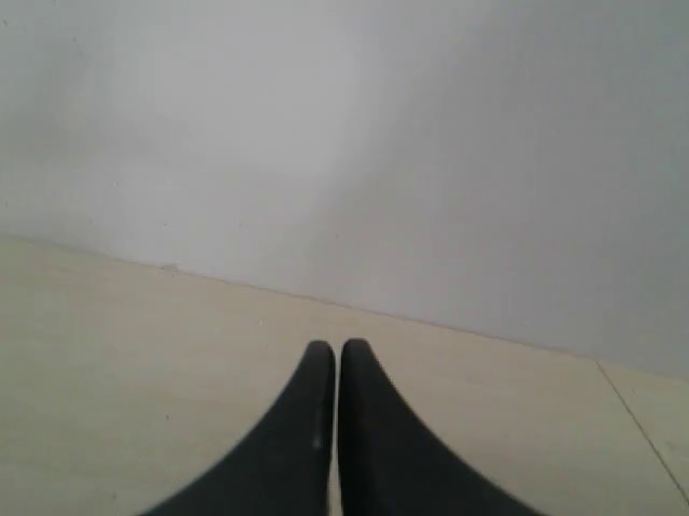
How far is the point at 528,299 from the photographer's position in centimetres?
71.6

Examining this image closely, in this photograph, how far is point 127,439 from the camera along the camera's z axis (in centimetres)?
44.8

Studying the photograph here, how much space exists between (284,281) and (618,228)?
434 millimetres

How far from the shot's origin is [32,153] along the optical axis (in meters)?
0.70

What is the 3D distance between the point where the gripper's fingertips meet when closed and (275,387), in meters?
0.45

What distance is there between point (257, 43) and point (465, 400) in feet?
1.54

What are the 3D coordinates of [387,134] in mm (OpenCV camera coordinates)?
(53, -123, 641)

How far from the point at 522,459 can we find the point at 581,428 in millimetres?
114

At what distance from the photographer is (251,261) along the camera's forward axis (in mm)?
731

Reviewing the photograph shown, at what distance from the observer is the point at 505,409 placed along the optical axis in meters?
0.60

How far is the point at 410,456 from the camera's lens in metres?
0.07

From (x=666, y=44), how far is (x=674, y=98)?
0.06 meters

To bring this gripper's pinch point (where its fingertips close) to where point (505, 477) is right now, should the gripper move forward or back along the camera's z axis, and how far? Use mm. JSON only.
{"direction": "forward", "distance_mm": 376}

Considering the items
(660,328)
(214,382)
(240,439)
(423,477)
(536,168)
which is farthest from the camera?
(660,328)

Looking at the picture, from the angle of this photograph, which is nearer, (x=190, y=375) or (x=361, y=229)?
(x=190, y=375)

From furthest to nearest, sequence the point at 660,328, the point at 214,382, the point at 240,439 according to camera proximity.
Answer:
the point at 660,328 > the point at 214,382 > the point at 240,439

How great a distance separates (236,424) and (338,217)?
29.8 centimetres

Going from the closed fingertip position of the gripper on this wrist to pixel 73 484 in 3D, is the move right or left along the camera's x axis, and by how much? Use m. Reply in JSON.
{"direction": "left", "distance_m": 0.199}

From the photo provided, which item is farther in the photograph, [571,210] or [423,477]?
[571,210]

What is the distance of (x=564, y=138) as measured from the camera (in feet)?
2.04

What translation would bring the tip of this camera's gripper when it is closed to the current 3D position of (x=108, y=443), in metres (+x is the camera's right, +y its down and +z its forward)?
(-0.192, 0.138, 0.320)

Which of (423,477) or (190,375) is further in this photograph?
(190,375)

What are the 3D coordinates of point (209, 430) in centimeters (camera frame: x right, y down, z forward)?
(-11.9, 17.3, 47.6)

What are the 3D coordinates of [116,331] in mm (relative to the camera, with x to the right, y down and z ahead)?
(-249, 104, 588)

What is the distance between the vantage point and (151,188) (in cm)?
70.1

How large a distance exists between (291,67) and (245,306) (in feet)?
1.01

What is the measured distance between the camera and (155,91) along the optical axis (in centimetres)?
64.9
